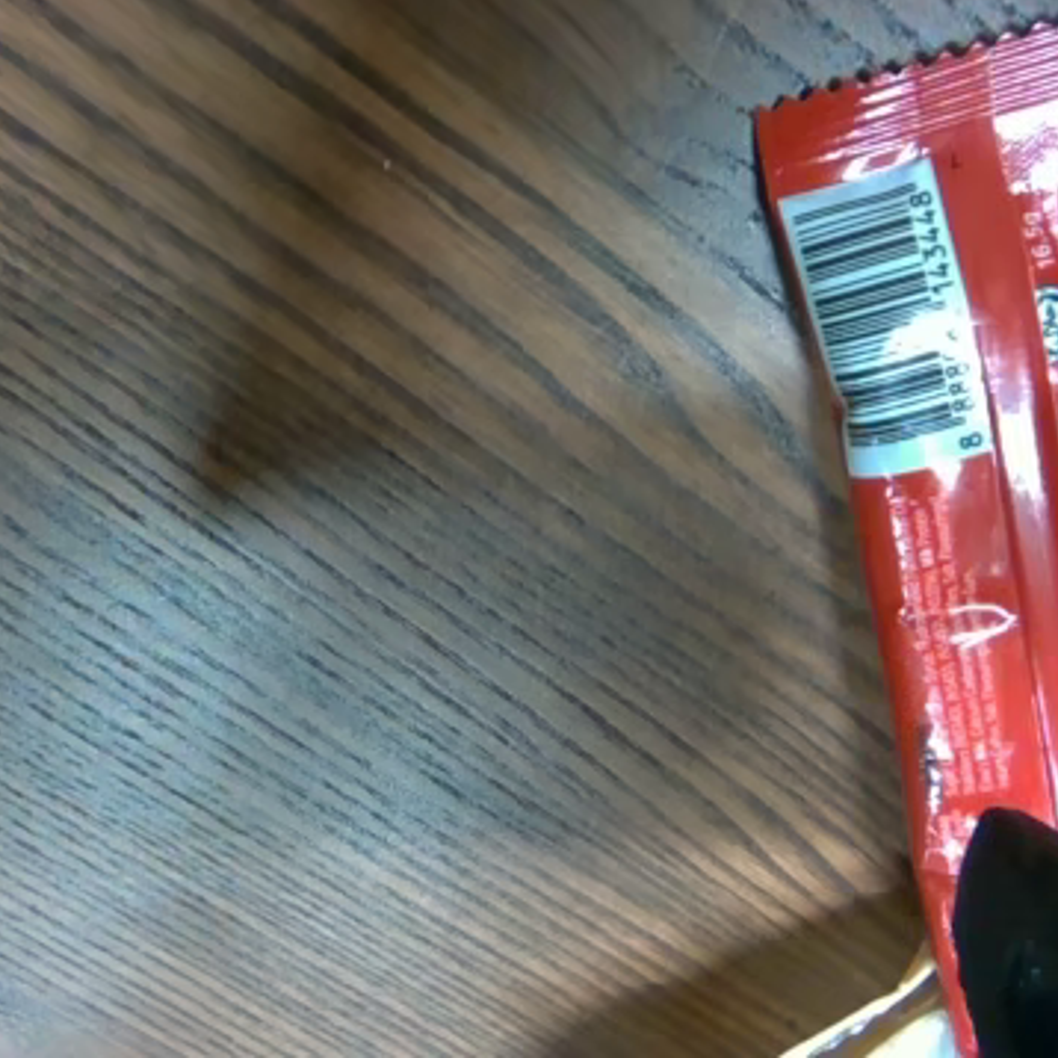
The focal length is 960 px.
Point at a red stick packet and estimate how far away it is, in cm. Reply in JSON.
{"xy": [932, 161], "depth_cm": 10.0}
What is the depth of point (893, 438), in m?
0.108
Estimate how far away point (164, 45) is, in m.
0.107
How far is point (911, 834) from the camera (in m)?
0.131
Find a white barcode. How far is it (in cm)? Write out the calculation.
Location: (885, 291)
Edge pixels: (854, 184), (930, 466)
Apparent size = √((930 − 854)² + (466 − 184)²) = 292 px
Real size ≈ 3.2 cm
Distance from the camera = focal length × real size / apparent size = 960 × 3.2 / 292 = 10.5 cm
